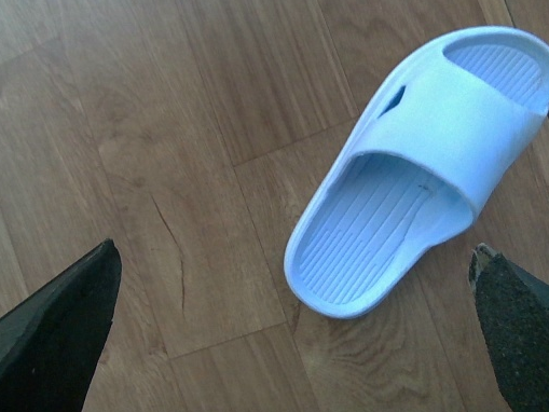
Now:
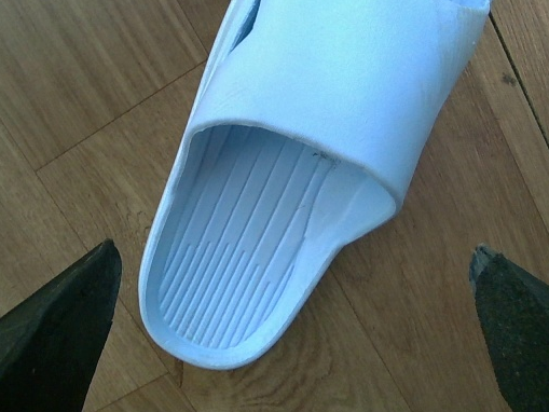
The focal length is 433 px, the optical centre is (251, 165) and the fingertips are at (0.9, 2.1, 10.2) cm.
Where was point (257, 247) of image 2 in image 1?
[371, 239]
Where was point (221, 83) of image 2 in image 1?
[378, 130]
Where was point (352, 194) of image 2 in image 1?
[441, 215]
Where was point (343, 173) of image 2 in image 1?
[437, 200]
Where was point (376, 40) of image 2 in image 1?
[474, 120]
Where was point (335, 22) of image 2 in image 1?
[450, 107]
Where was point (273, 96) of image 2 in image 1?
[410, 141]
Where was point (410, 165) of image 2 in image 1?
[483, 196]
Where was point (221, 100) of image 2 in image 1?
[378, 139]
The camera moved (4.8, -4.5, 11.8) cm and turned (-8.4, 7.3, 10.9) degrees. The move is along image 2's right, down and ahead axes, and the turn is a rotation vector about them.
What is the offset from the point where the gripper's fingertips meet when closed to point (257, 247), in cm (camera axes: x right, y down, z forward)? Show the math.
Match in image 1: (371, 239)
Lens distortion: small
Without the rotation = (371, 239) rotated by (8.4, -7.3, -10.9) degrees = (318, 156)
Parallax in y = 156 − 247 = -91 px
Pixels from centre = 156 − 165 = -9 px
Depth = (focal length × move down − pixels from centre × move ahead) ÷ parallax = (433 × (-4.5) − (-9) × 11.8) ÷ (-91) = (-1948.5 − (-106.2)) ÷ (-91) = -1842.3 ÷ (-91) = 20.2 cm
Right of the camera = (x − centre x) × depth ÷ focal length = (257 − 251) × 20.2 ÷ 433 = 0.3 cm
Down from the camera = (y − centre y) × depth ÷ focal length = (247 − 165) × 20.2 ÷ 433 = 3.8 cm
From the fingertips = (right, down, depth) − fingertips = (0.3, 3.8, 20.2) − (0.9, 2.1, 10.2) = (-0.6, 1.7, 10.0) cm
Between the fingers? no
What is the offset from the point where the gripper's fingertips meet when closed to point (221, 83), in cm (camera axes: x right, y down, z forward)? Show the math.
Match in image 1: (378, 130)
Lens distortion: small
Without the rotation = (378, 130) rotated by (8.4, -7.3, -10.9) degrees = (308, 49)
Parallax in x = 308 − 221 = 87 px
Pixels from centre = 308 − 251 = 57 px
Depth = (focal length × move right − pixels from centre × move ahead) ÷ parallax = (433 × 4.8 − 57 × 11.8) ÷ 87 = (2078.4 − 672.6) ÷ 87 = 1405.8 ÷ 87 = 16.2 cm
Right of the camera = (x − centre x) × depth ÷ focal length = (221 − 251) × 16.2 ÷ 433 = -1.1 cm
Down from the camera = (y − centre y) × depth ÷ focal length = (83 − 165) × 16.2 ÷ 433 = -3.1 cm
From the fingertips = (right, down, depth) − fingertips = (-1.1, -3.1, 16.2) − (0.9, 2.1, 10.2) = (-2.0, -5.2, 6.0) cm
Between the fingers? no
